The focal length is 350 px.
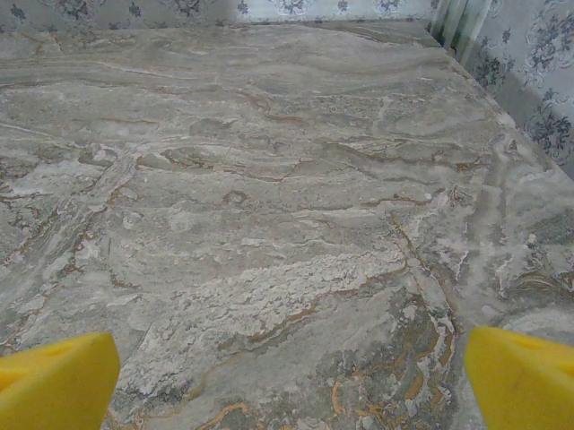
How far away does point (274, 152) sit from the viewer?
0.822 ft

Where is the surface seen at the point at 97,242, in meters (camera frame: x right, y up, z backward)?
(-0.108, -0.016, -0.196)

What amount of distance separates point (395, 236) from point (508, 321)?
0.227 ft

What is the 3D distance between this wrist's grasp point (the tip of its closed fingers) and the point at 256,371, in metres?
0.070

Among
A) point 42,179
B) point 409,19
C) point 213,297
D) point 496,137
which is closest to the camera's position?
point 213,297

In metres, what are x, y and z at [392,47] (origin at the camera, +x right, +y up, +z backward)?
(0.109, 0.176, -0.368)

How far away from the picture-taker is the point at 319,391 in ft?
0.489

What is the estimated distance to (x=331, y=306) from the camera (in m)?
0.175

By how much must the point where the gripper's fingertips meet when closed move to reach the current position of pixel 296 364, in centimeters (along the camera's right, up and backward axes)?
(0.2, -3.1, -6.2)

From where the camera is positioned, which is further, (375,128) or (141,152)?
(375,128)

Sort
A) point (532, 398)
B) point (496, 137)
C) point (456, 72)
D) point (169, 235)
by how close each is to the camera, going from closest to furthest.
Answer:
point (532, 398) → point (169, 235) → point (496, 137) → point (456, 72)

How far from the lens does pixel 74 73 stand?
314 millimetres

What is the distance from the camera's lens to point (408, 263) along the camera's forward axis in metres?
0.192

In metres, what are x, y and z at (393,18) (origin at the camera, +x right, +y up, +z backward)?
(0.127, 0.239, -0.423)

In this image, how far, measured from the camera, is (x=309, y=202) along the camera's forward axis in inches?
8.66

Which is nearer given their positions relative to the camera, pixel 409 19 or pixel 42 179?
pixel 42 179

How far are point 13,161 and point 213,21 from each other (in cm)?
25.9

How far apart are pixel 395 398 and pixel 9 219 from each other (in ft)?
0.755

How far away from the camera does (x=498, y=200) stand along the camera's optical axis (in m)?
0.226

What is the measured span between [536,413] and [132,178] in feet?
0.754

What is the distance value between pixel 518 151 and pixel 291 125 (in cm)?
17.2

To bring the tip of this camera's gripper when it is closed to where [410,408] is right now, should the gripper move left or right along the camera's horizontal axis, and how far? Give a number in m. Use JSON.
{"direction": "right", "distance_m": 0.050}

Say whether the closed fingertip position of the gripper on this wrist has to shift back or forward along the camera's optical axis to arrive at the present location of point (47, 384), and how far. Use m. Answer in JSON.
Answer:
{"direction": "back", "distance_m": 0.024}

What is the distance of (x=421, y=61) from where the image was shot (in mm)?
350

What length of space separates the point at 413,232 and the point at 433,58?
0.238 meters

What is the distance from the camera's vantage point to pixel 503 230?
0.209 metres

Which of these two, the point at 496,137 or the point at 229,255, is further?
the point at 496,137
